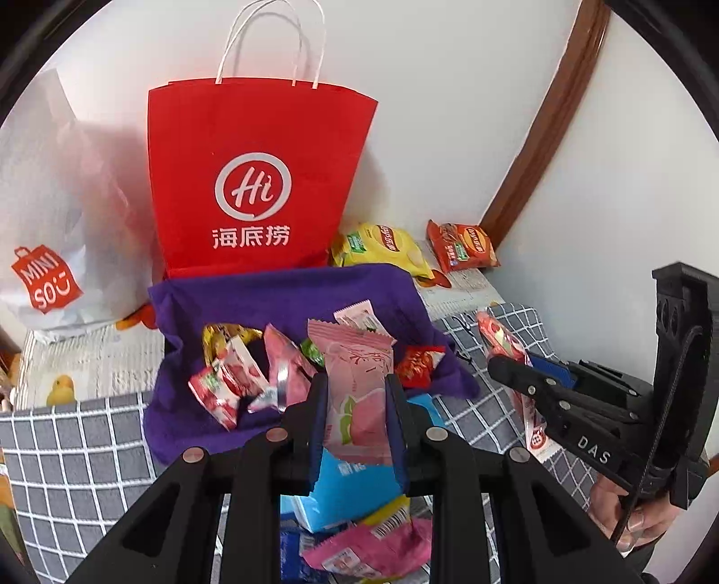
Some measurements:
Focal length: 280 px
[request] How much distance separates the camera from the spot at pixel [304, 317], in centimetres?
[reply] About 35.6 centimetres.
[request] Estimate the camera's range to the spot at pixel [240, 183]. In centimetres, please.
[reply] About 25.0 centimetres from the camera.
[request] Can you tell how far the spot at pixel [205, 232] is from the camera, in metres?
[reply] I'd say 0.275 metres.
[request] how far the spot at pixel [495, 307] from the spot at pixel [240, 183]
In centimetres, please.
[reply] About 47.5 centimetres apart.
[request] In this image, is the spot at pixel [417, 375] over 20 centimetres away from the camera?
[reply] Yes
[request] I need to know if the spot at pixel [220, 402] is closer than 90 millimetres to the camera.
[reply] No
